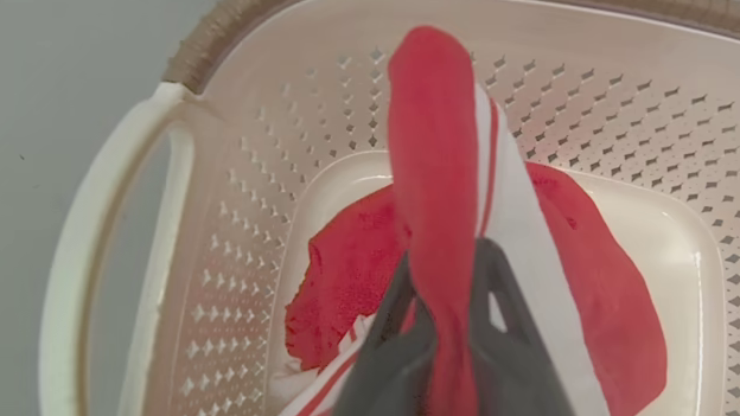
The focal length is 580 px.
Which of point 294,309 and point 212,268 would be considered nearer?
point 212,268

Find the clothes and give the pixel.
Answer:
(433, 134)

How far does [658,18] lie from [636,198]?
0.492 feet

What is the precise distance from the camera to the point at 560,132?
29.8cm

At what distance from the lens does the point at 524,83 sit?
0.853 ft

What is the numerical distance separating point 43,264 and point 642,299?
0.331 metres

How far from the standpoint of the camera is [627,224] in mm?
341

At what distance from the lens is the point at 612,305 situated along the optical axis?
313mm

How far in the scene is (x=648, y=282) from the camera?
339mm

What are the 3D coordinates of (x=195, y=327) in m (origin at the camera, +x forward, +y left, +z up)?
(0.224, 0.063, -0.044)

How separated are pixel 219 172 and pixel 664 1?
0.581 feet

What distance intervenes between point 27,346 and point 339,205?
0.173 metres

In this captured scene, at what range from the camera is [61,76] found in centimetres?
37.1

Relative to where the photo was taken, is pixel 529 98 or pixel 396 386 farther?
pixel 529 98

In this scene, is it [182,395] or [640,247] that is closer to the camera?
[182,395]

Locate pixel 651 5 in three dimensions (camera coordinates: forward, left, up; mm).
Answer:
(209, -105, 77)

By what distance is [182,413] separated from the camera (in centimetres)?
21.5

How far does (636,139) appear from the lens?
0.287 metres
